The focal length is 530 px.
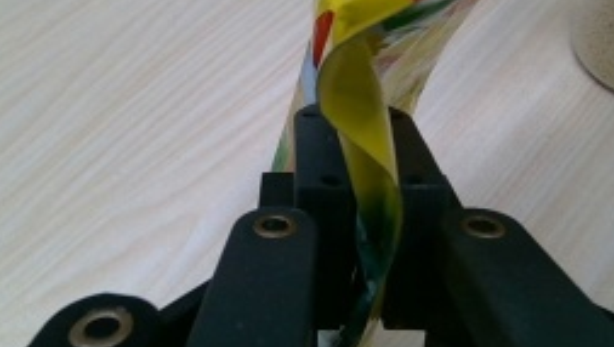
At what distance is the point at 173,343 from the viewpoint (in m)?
0.069

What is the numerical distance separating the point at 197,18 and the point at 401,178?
0.238 meters

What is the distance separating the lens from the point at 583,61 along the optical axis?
0.734 feet

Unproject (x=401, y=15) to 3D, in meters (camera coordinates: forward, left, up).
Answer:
(0.079, -0.014, 0.024)

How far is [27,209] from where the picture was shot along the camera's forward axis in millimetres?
233

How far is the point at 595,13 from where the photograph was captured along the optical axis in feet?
0.679

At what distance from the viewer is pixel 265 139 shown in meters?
0.234

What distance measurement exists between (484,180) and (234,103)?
0.118 meters

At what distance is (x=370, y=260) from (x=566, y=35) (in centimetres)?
20.7

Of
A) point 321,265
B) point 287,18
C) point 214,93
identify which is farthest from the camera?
point 287,18

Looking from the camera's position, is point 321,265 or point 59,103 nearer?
point 321,265

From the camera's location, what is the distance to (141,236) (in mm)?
215

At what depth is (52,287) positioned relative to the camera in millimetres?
209

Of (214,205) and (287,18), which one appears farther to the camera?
(287,18)

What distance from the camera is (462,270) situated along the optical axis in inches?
2.72

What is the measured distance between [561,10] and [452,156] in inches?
4.07

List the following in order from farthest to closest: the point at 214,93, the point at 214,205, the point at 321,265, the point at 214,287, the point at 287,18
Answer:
the point at 287,18, the point at 214,93, the point at 214,205, the point at 321,265, the point at 214,287

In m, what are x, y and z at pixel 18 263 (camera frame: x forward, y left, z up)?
(0.218, 0.119, -0.037)

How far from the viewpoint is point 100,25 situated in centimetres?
30.3

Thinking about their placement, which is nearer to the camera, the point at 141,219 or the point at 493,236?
the point at 493,236

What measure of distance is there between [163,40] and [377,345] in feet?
0.649

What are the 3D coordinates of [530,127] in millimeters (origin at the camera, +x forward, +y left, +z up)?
(215, -92, 19)

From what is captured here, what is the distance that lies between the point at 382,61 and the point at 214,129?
0.531 feet
